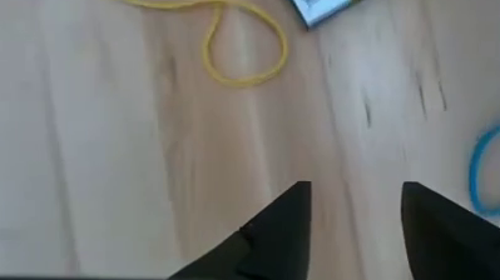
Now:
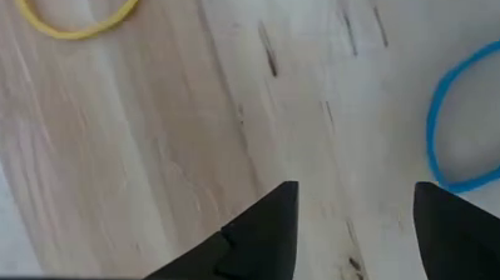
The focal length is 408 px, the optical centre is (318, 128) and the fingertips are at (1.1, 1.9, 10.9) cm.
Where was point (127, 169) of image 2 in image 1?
[258, 188]
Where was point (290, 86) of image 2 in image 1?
[378, 133]
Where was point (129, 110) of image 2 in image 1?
[266, 143]
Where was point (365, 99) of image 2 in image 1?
[429, 146]
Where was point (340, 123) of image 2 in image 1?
[410, 161]
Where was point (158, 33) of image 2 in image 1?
[293, 88]
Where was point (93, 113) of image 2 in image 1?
[240, 140]
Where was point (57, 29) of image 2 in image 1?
[224, 77]
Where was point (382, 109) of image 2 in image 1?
[440, 154]
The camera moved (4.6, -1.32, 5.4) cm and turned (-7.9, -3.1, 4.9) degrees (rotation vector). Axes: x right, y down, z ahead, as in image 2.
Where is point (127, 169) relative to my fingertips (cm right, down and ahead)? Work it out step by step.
Same point in image 1: (258, 188)
Lens distortion: small
Corrected for the turn = (258, 188) rotated by (7.9, 3.1, -4.9) degrees = (284, 135)
Parallax in x = 284 − 127 = 157 px
Pixels from centre = 284 − 318 = -34 px
Depth = (focal length × move right − pixels from centre × move ahead) / parallax = (408 × 4.6 − (-34) × 5.4) / 157 = (1876.8 − (-183.6)) / 157 = 2060.4 / 157 = 13.1 cm
Right of the camera = (x − centre x) × depth / focal length = (127 − 318) × 13.1 / 408 = -6.1 cm
Down from the camera = (y − centre y) × depth / focal length = (169 − 128) × 13.1 / 408 = 1.3 cm
From the fingertips = (right, down, depth) − fingertips = (-6.1, 1.3, 13.1) − (1.1, 1.9, 10.9) = (-7.2, -0.6, 2.2) cm
Between the fingers? no
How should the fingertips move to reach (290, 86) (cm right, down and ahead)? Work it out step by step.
Same point in image 1: (378, 133)
Lens distortion: small
Corrected for the turn = (378, 133) rotated by (7.9, 3.1, -4.9) degrees = (399, 70)
Parallax in x = 399 − 290 = 109 px
Pixels from centre = 399 − 318 = 81 px
Depth = (focal length × move right − pixels from centre × move ahead) / parallax = (408 × 4.6 − 81 × 5.4) / 109 = (1876.8 − 437.4) / 109 = 1439.4 / 109 = 13.2 cm
Right of the camera = (x − centre x) × depth / focal length = (290 − 318) × 13.2 / 408 = -0.9 cm
Down from the camera = (y − centre y) × depth / focal length = (86 − 128) × 13.2 / 408 = -1.4 cm
From the fingertips = (right, down, depth) − fingertips = (-0.9, -1.4, 13.2) − (1.1, 1.9, 10.9) = (-2.0, -3.3, 2.3) cm
Between the fingers? no
